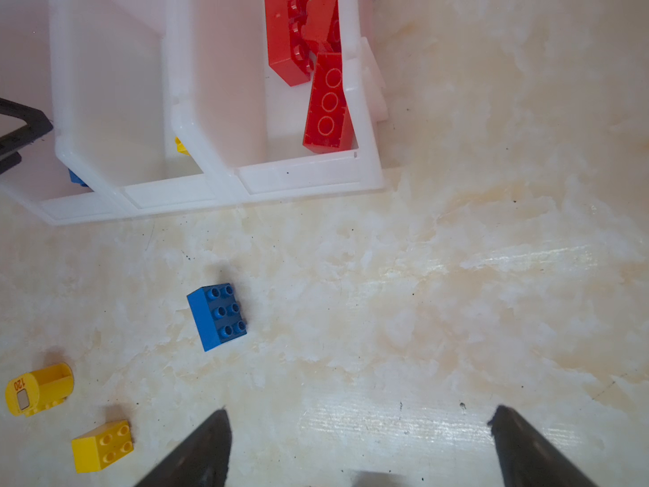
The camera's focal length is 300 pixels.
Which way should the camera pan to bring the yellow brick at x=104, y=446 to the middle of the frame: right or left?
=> left
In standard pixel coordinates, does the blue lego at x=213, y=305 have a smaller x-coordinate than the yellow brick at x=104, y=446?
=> no
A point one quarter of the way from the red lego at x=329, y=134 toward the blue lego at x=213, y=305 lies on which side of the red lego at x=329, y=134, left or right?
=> left
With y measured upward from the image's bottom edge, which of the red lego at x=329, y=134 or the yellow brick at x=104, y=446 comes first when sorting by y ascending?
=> the yellow brick
